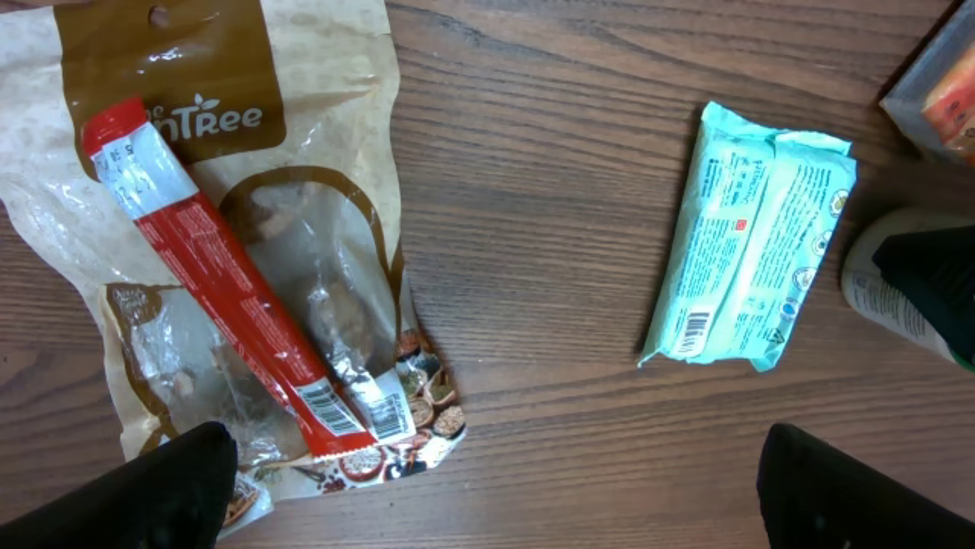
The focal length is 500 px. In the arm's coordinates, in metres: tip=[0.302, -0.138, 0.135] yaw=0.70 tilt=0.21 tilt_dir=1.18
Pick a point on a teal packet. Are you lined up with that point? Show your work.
Teal packet: pixel (773, 176)
Where the gripper would land: (428, 240)
Gap right in the image ~ 0.151 m
Gap up in the image ~ 0.031 m
Image right, in the arm's axes = (cos(yaw), sin(yaw)) = (cos(0.70), sin(0.70)) = (0.765, 0.644)
Image up, in the arm's axes = (-sin(yaw), cos(yaw)) = (-0.644, 0.765)
Move = gap right * image right + gap up * image up = 0.151 * (0.765, 0.644) + 0.031 * (-0.644, 0.765) = (0.096, 0.121) m
Target = tip + move = (0.302, -0.138) + (0.096, 0.121) = (0.398, -0.017) m
Length of the move = sqrt(0.096**2 + 0.121**2) = 0.154 m
Lined up (within 0.02 m)? 0.154 >= 0.02, so no
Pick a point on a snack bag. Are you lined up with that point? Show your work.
Snack bag: pixel (262, 77)
Where the gripper would land: (428, 240)
Gap right in the image ~ -0.059 m
Gap up in the image ~ 0.068 m
Image right, in the arm's axes = (cos(yaw), sin(yaw)) = (cos(0.70), sin(0.70)) = (0.765, 0.644)
Image up, in the arm's axes = (-sin(yaw), cos(yaw)) = (-0.644, 0.765)
Move = gap right * image right + gap up * image up = -0.059 * (0.765, 0.644) + 0.068 * (-0.644, 0.765) = (-0.089, 0.014) m
Target = tip + move = (0.302, -0.138) + (-0.089, 0.014) = (0.213, -0.124) m
Length of the move = sqrt((-0.089)**2 + 0.014**2) = 0.090 m
Lined up (within 0.02 m)? 0.090 >= 0.02, so no
